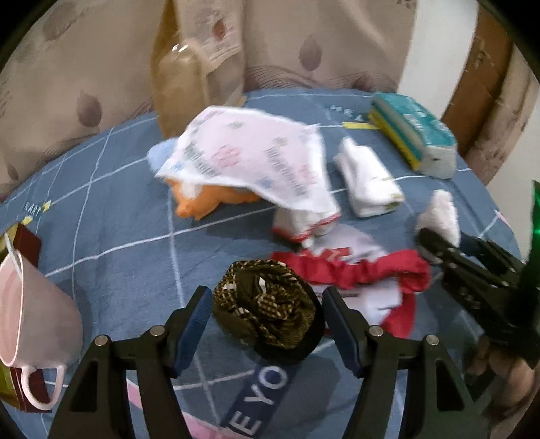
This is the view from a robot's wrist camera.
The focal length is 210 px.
(1) How much farther than the red-and-white satin garment at [358, 270] is the blue grid-patterned bedspread at [128, 243] from the camera in inches?
Solution: 1.3 inches, approximately.
(2) Out of the spot at [424, 235] and the spot at [179, 172], which is closer in?
Solution: The spot at [179, 172] is closest.
(3) how far away is the spot at [98, 218] from the camera in this shot
[inches]
Solution: The camera is 6.8 inches from the spot at [98, 218].
